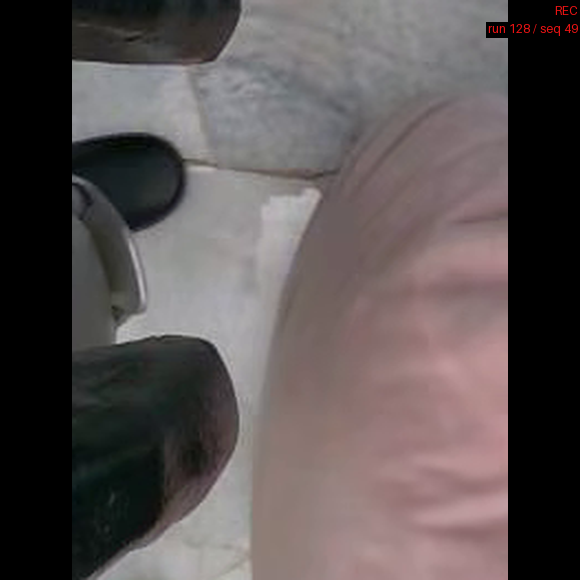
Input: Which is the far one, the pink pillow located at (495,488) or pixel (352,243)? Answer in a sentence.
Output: Comparing pixel (352,243) and the pink pillow located at (495,488), the more distant object is pixel (352,243).
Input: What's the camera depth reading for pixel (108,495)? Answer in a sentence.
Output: The range from the camera to pixel (108,495) is 7.3 centimeters.
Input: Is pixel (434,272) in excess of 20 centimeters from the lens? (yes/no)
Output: Yes.
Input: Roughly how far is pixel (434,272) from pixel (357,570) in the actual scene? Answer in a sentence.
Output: Measured point to point, pixel (434,272) and pixel (357,570) are 11.3 centimeters apart.
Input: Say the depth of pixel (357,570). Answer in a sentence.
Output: Seen from the camera, pixel (357,570) lies at a depth of 34.9 centimeters.
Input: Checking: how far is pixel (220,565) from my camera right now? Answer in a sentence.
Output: From the look of it, pixel (220,565) is 65.9 centimeters from the camera.
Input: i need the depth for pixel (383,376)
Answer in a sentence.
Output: Relative to the camera, pixel (383,376) sits at a depth of 33.9 centimeters.
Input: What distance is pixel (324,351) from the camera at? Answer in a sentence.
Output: From where the picture was taken, pixel (324,351) is about 37.4 centimeters away.
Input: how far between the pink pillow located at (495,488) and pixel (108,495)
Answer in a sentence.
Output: The estimated distance from pixel (108,495) to the pink pillow located at (495,488) is 26.5 centimeters.
